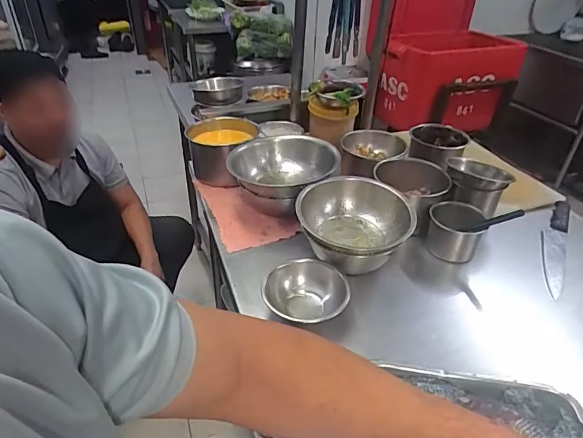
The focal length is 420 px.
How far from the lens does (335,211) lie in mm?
894

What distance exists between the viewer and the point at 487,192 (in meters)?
0.933

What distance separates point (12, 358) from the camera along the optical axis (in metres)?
0.200

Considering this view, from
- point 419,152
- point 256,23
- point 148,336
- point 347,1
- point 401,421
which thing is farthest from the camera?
point 256,23

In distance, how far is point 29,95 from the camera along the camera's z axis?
1069 millimetres

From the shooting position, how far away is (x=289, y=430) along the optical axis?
379 millimetres

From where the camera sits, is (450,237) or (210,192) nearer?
(450,237)

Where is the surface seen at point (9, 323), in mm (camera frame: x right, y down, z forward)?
(-133, 49, 199)

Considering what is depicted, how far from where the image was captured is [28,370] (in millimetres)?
204

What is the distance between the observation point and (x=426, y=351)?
705 millimetres

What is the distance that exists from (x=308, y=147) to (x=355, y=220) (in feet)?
0.763

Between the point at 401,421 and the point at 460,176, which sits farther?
the point at 460,176

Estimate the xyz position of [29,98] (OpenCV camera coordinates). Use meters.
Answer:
(-0.663, -0.304, 1.074)

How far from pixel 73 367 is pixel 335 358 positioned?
0.218 meters

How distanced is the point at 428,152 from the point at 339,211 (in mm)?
318

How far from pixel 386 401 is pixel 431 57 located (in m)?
1.969

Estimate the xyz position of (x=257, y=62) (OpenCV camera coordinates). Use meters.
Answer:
(-0.194, -0.898, 2.436)

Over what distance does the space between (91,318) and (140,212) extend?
1242mm

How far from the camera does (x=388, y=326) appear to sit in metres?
0.727

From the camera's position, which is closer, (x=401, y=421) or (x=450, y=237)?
(x=401, y=421)

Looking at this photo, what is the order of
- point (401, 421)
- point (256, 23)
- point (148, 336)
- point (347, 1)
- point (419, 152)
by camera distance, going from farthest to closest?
point (256, 23), point (347, 1), point (419, 152), point (401, 421), point (148, 336)

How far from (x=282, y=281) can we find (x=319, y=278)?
6.7 cm

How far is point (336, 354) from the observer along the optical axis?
37.2 cm
